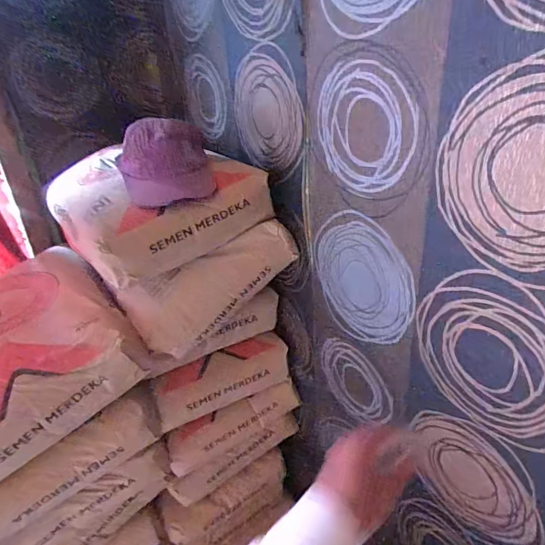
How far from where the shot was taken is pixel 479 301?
58.8cm

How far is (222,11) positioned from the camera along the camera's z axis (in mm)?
841

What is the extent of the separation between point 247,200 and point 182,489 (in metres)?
0.773

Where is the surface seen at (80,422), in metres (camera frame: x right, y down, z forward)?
(-0.366, 0.285, 0.802)

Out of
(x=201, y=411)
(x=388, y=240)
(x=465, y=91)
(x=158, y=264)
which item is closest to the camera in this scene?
(x=465, y=91)

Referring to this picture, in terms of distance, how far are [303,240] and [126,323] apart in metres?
0.397

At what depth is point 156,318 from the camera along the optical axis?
0.834 metres

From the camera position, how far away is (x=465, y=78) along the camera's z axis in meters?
0.497

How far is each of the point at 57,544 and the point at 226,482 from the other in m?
0.426

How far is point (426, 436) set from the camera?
30.91 inches

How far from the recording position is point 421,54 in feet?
1.741

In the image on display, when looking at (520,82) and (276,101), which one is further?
(276,101)

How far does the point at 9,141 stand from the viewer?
3.576 feet

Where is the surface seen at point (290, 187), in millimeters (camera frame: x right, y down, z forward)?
(38, -175, 864)

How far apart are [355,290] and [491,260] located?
0.976 feet

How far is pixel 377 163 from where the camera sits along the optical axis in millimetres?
654

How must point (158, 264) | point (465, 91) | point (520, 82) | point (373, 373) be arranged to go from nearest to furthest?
point (520, 82)
point (465, 91)
point (158, 264)
point (373, 373)

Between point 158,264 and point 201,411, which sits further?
point 201,411

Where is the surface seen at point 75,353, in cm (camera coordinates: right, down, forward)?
(-36.6, 15.0, 78.3)

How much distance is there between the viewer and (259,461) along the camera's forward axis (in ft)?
3.932

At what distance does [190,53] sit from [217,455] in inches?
39.39

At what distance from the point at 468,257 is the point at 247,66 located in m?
0.576

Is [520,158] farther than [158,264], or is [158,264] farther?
[158,264]
